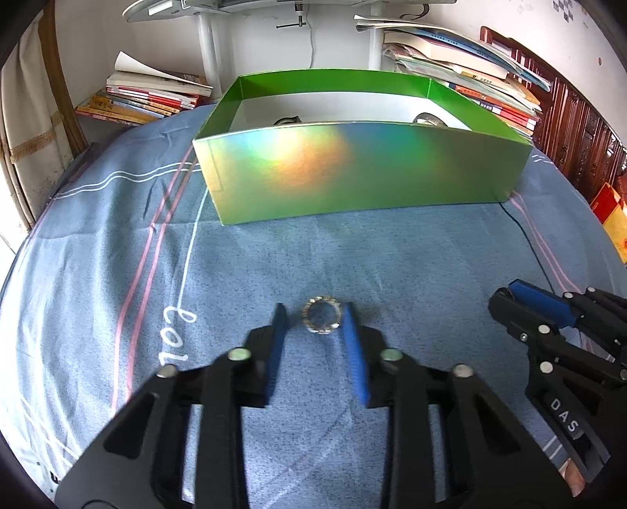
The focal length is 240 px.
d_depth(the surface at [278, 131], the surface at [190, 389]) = 2.2 inches
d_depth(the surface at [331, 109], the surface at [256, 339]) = 7.8 inches
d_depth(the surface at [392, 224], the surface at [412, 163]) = 1.0 inches
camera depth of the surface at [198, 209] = 7.4 inches
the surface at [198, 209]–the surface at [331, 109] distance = 8.7 inches
